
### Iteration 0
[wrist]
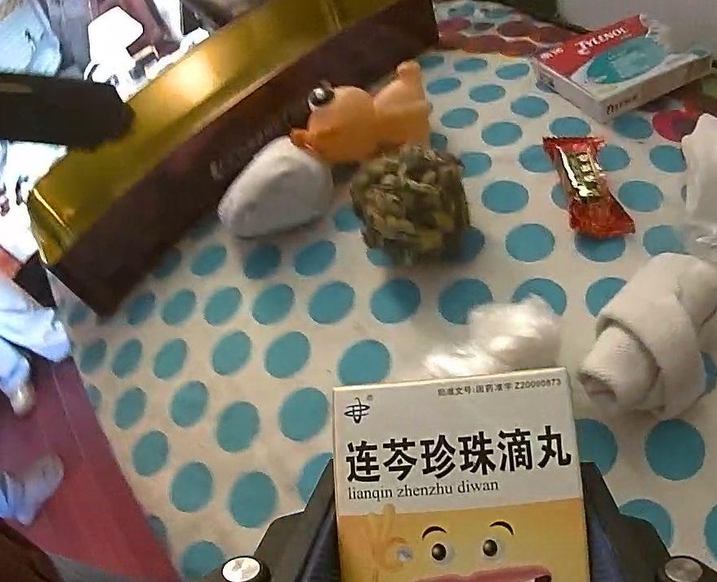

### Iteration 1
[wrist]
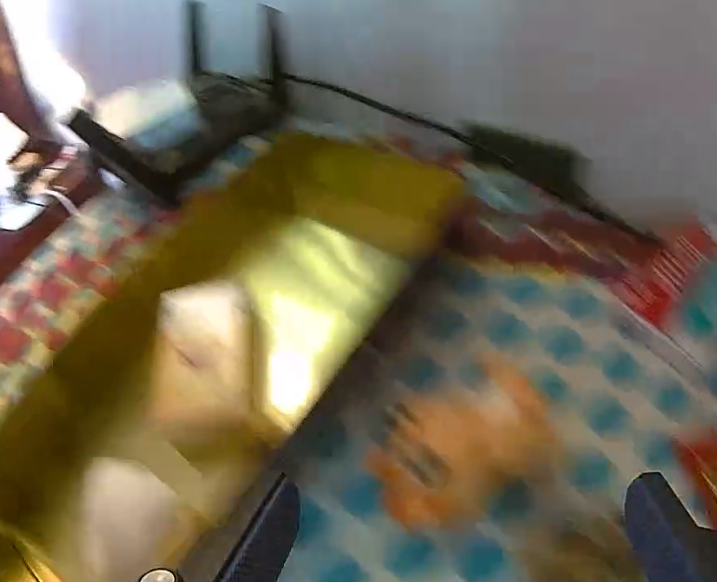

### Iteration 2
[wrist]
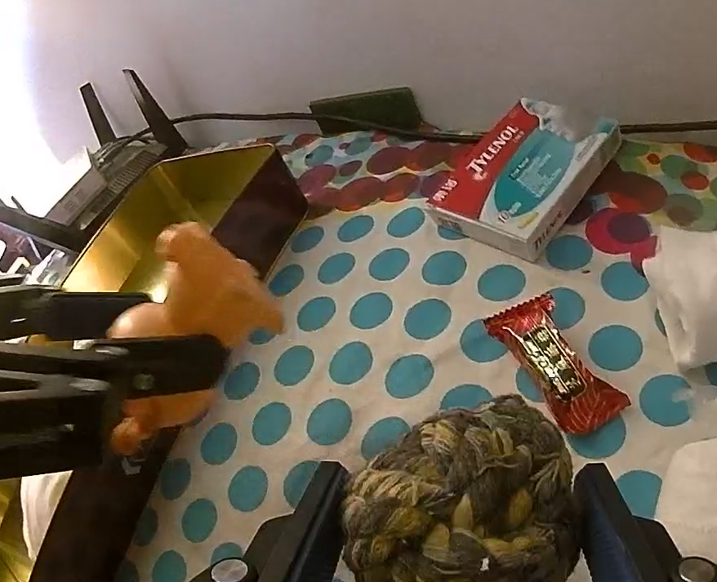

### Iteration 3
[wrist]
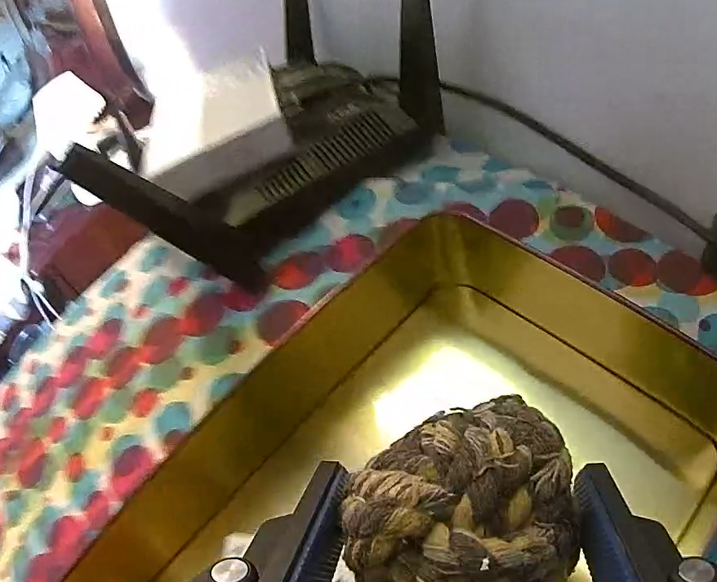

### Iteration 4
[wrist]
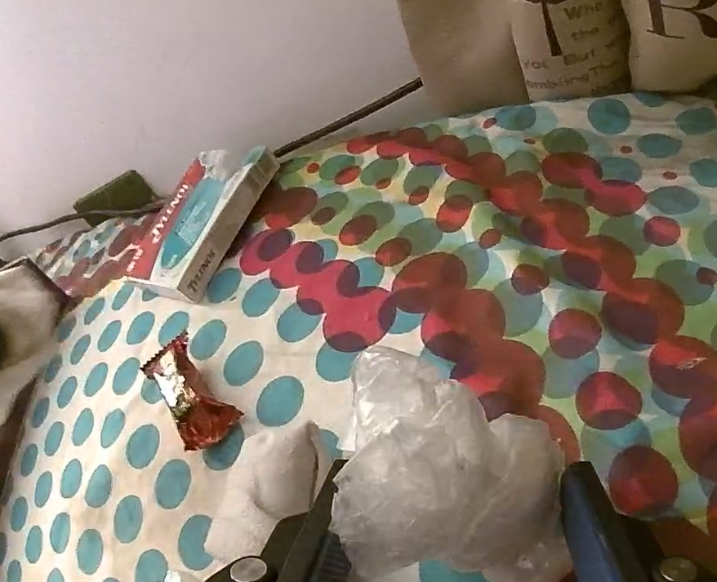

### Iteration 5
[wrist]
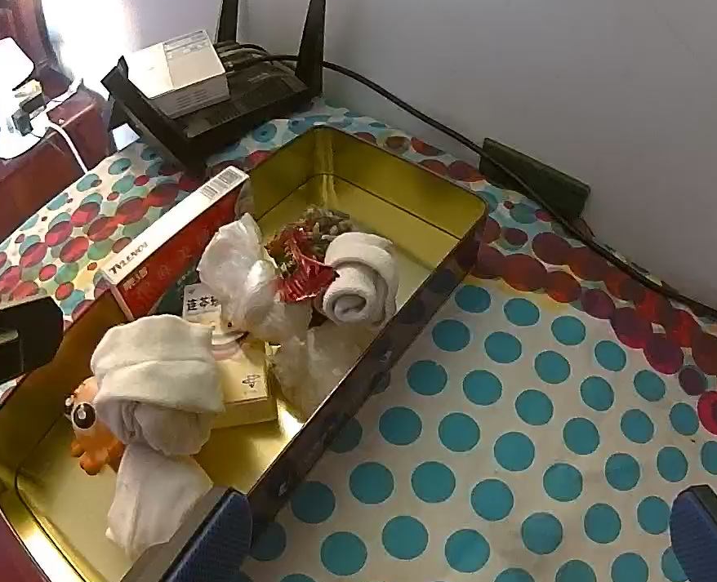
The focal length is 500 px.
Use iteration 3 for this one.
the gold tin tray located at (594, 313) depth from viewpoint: 17.0 cm
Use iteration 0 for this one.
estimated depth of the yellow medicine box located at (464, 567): 8.2 cm
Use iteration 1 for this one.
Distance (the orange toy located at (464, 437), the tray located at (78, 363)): 22.8 cm
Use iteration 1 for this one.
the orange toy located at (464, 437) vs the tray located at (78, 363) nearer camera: the orange toy
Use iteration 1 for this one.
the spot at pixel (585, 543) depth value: 18.9 cm
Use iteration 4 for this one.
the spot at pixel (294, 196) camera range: 30.4 cm
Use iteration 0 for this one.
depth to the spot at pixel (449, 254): 23.6 cm
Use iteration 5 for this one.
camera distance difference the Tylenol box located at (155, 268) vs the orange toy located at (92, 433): 4.1 cm
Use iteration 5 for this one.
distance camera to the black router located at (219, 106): 42.2 cm
